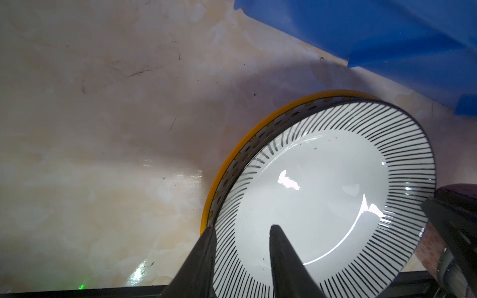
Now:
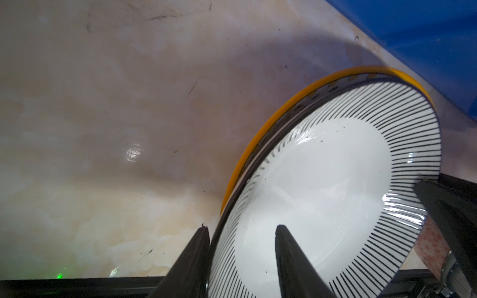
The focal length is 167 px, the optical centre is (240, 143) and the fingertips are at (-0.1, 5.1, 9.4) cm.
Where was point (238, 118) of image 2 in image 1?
[216, 143]
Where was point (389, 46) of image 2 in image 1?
[351, 65]
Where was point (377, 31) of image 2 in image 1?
[338, 52]
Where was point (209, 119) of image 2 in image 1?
[190, 148]
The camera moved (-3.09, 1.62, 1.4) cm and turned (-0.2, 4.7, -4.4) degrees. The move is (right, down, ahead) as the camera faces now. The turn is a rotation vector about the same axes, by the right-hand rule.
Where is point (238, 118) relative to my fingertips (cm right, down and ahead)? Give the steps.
Match in image 1: (216, 143)
Lens distortion: small
Without the rotation = (216, 143) rotated by (0.2, -4.7, 4.4) degrees = (202, 140)
Disparity in x = 202 - 238 = -36 px
Pixels from centre = 202 - 240 = -38 px
Depth = (focal length * move right - pixels from centre * move ahead) / disparity = (167 * (-3.09) - (-38) * 1.4) / (-36) = (-516.03 - (-53.2)) / (-36) = -462.83 / (-36) = 12.9 cm
Right of the camera = (x - centre x) * depth / focal length = (238 - 240) * 12.9 / 167 = -0.2 cm
Down from the camera = (y - centre y) * depth / focal length = (118 - 143) * 12.9 / 167 = -1.9 cm
Offset = (right, down, depth) - fingertips = (-0.2, -1.9, 12.9) - (-0.1, 5.1, 9.4) = (-0.1, -7.0, 3.5) cm
If I closed now, would that point be between the fingertips? no
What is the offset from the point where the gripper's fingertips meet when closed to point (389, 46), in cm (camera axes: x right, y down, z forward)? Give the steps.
Match in image 1: (351, 65)
Lens distortion: small
Without the rotation = (351, 65) rotated by (0.2, -4.7, 4.4) degrees = (338, 76)
Disparity in x = 338 - 389 = -51 px
Pixels from centre = 338 - 240 = 98 px
Depth = (focal length * move right - pixels from centre * move ahead) / disparity = (167 * (-3.09) - 98 * 1.4) / (-51) = (-516.03 - 137.2) / (-51) = -653.23 / (-51) = 12.8 cm
Right of the camera ≈ 11.5 cm
Down from the camera ≈ -6.9 cm
Offset = (right, down, depth) - fingertips = (11.5, -6.9, 12.8) - (-0.1, 5.1, 9.4) = (11.6, -12.0, 3.4) cm
If I closed now, would that point be between the fingertips? no
